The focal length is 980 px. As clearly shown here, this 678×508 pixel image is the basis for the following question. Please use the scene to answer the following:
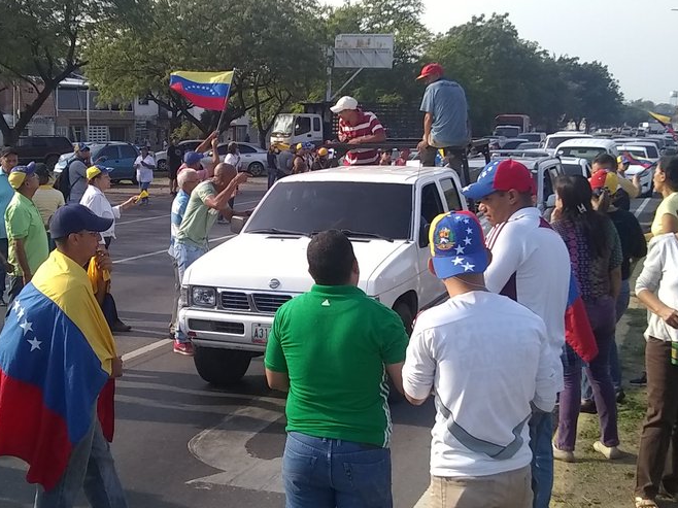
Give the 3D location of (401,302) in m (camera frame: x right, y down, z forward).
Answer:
(0.52, 0.41, 8.31)

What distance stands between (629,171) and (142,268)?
13522 mm

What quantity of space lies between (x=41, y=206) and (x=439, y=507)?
7873 mm

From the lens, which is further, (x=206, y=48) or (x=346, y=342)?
(x=206, y=48)

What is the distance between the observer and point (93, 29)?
31.0 meters

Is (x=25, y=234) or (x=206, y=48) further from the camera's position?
(x=206, y=48)

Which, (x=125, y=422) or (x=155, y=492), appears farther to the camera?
(x=125, y=422)

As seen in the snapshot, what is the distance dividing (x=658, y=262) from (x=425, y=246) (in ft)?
10.2

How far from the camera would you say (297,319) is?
3845 millimetres

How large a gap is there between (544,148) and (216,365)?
20340 millimetres

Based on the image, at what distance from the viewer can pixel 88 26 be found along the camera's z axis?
30777 mm

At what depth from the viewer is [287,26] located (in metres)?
43.7

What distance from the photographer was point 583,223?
6.50 meters

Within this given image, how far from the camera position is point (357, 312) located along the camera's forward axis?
12.4 ft

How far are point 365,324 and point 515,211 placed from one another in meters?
1.58

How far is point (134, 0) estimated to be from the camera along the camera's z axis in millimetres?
30871

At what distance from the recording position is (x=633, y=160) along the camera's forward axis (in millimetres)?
28238

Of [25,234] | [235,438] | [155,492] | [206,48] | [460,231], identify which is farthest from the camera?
[206,48]

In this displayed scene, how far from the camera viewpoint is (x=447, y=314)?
3.58 meters

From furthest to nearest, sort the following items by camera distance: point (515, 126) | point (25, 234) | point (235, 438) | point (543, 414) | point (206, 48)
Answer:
1. point (515, 126)
2. point (206, 48)
3. point (25, 234)
4. point (235, 438)
5. point (543, 414)

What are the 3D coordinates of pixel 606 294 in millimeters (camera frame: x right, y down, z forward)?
(1745, 265, 6608)

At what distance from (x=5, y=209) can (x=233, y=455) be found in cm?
504

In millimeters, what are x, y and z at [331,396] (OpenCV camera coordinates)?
(-31, 546, 3776)
